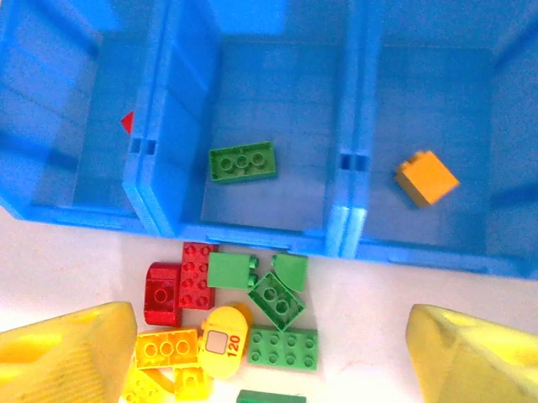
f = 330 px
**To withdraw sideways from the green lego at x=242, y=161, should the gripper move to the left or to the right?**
right

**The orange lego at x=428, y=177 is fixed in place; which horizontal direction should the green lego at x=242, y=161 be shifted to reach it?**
right

